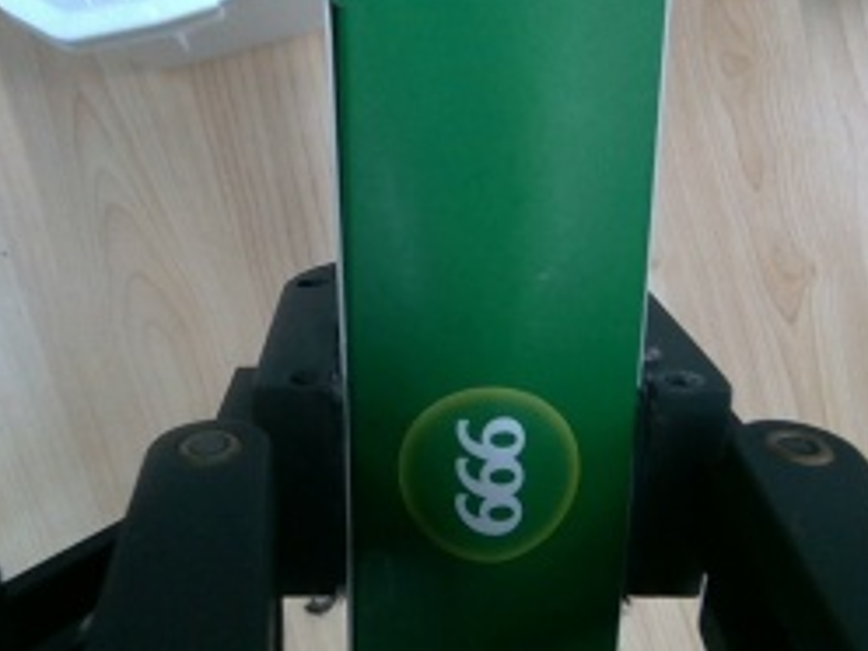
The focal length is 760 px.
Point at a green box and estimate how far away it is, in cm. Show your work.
Position in the image: (498, 19)
Edge pixels: (344, 316), (642, 316)
Apparent size = 642 - 344 = 298 px
Physical size: about 2.8 cm
Distance = focal length * physical size / apparent size = 760 * 2.8 / 298 = 7.1 cm
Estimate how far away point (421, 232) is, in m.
0.07
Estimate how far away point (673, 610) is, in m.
0.38
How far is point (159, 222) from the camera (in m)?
0.32
